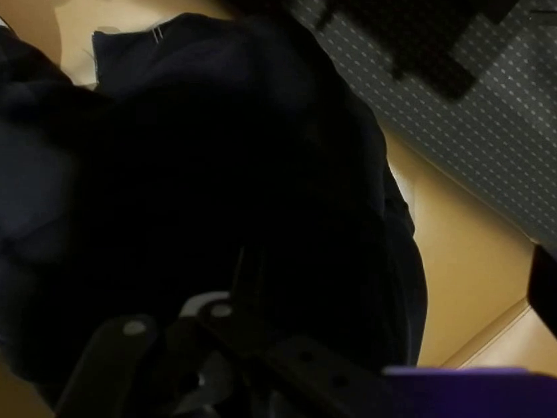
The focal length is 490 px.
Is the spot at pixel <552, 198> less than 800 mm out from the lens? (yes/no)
no

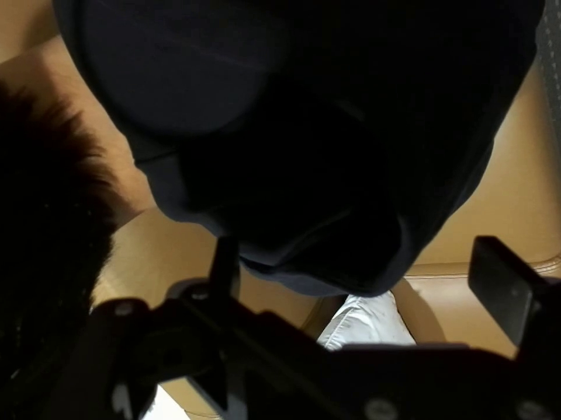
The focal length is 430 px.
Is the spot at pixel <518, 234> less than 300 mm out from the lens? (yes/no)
no

